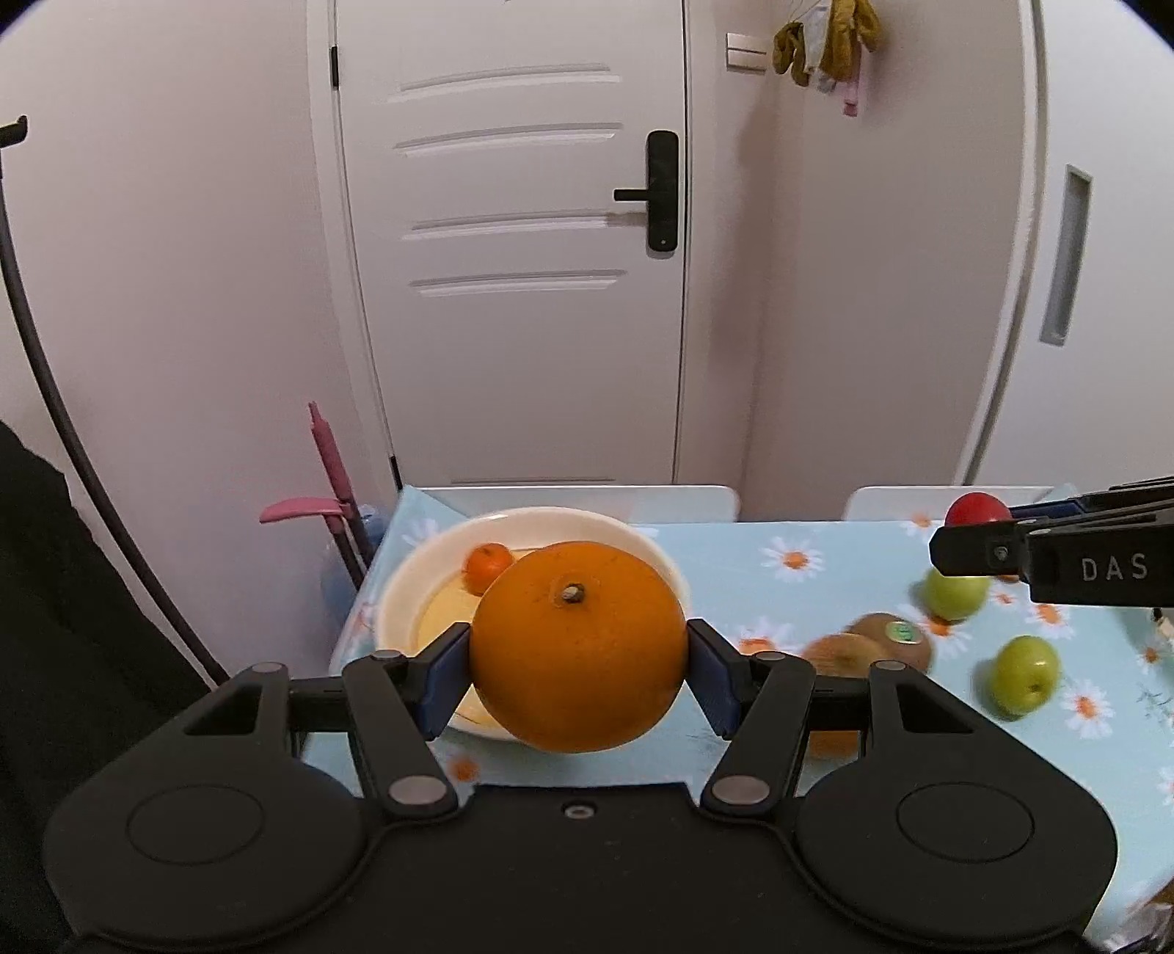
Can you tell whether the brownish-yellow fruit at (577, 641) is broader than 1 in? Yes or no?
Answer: yes
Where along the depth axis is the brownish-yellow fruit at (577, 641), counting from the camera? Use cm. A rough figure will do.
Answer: approx. 12 cm
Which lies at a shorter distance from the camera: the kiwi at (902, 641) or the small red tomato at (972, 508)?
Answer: the small red tomato
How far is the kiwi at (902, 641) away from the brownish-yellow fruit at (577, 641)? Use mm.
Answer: approx. 273 mm
